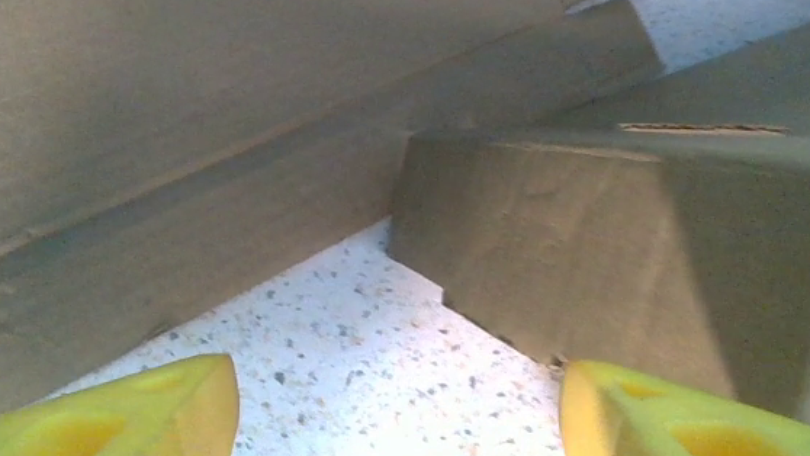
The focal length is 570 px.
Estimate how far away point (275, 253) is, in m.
0.206
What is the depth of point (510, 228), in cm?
15.3
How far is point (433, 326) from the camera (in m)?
0.217
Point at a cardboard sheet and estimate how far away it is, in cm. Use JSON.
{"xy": [47, 312], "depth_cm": 18.0}
